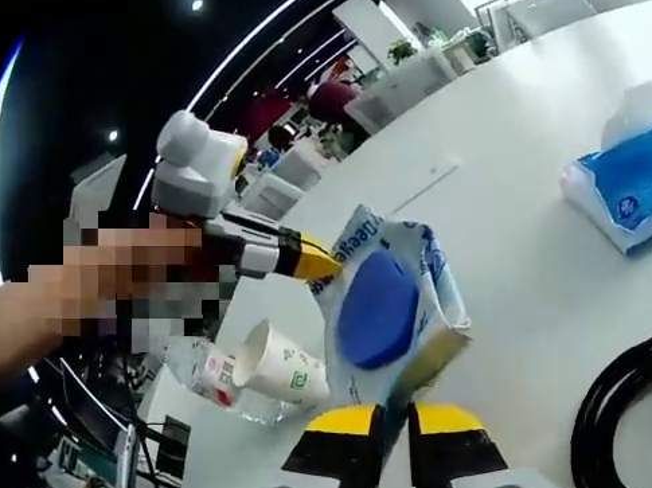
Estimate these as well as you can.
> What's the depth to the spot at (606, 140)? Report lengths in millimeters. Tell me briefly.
Somewhere near 121 mm.
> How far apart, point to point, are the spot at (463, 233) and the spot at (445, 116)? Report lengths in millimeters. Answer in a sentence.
I'd say 452 mm.
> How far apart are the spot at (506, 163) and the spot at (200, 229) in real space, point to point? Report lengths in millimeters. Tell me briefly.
About 349 mm.
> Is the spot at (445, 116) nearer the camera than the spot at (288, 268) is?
Nope
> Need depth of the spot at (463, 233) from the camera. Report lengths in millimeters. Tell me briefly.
281 mm from the camera.
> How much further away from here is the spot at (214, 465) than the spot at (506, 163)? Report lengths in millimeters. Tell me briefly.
Close to 53 mm.
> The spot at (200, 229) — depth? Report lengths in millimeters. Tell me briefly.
About 214 mm.
